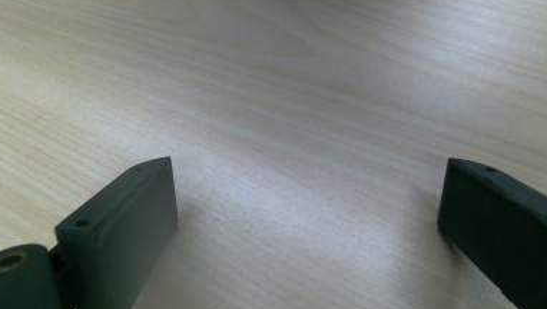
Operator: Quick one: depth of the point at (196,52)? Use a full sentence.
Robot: Looking through the camera, the point at (196,52) is about 135 millimeters away.
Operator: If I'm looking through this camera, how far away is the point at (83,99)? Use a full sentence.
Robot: From the lens, the point at (83,99) is about 124 millimeters away.
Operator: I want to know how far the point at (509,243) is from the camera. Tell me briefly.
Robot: The point at (509,243) sits 65 millimeters from the camera.
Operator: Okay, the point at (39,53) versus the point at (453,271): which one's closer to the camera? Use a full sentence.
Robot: Between the point at (453,271) and the point at (39,53), the nearer to the camera turns out to be the point at (453,271).
